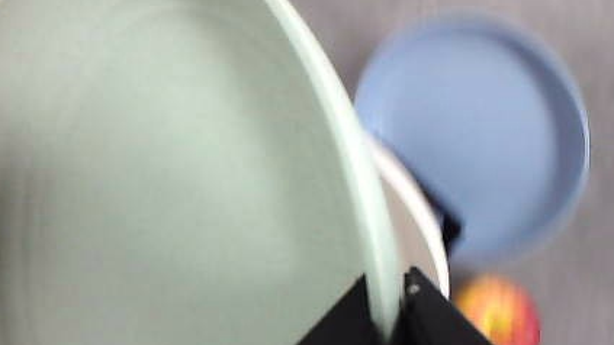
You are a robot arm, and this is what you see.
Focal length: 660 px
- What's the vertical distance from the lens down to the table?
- The camera is 508 millimeters above the table.
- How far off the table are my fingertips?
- To bring its tips level with the table, the hand must descend 384 millimeters.
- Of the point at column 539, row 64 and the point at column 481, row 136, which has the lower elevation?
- Of the point at column 539, row 64 and the point at column 481, row 136, the point at column 481, row 136 is lower.
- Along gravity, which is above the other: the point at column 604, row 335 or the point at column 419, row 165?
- Of the point at column 604, row 335 and the point at column 419, row 165, the point at column 419, row 165 is higher.
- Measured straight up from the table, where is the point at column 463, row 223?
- Relative to the table, the height of the point at column 463, row 223 is 62 millimeters.
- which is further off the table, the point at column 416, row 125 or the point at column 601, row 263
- Of the point at column 416, row 125 and the point at column 601, row 263, the point at column 416, row 125 is higher.
